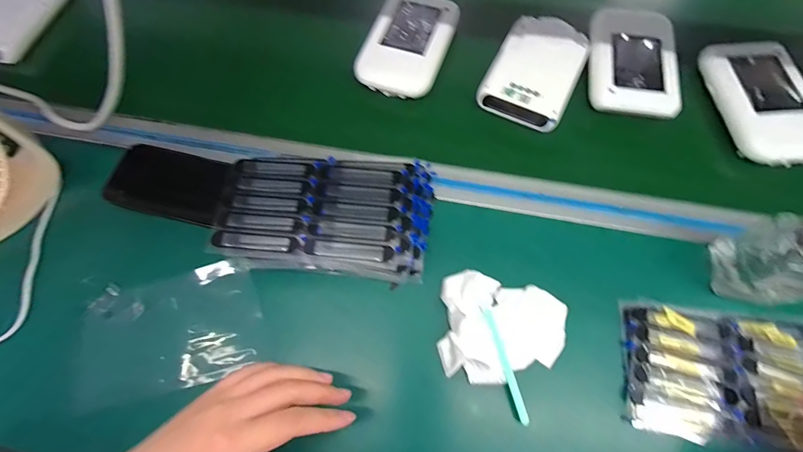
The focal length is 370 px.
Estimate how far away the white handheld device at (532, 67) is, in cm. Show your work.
Edges: (558, 18), (512, 121)
True size ≈ 13.6 cm
Apparent size = √((558 - 512)² + (121 - 18)²) = 113 px
Depth = focal length · true size / apparent size = 370 · 13.6 / 113 = 44.5 cm
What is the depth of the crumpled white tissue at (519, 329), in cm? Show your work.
Edges: (436, 342), (565, 341)
True size ≈ 11.5 cm
Apparent size = √((565 - 436)² + (342 - 341)²) = 129 px
Depth = focal length · true size / apparent size = 370 · 11.5 / 129 = 33.0 cm
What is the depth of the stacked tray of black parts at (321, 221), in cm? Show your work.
Edges: (216, 209), (429, 232)
True size ≈ 21.0 cm
Apparent size = √((429 - 216)² + (232 - 209)²) = 214 px
Depth = focal length · true size / apparent size = 370 · 21.0 / 214 = 36.3 cm
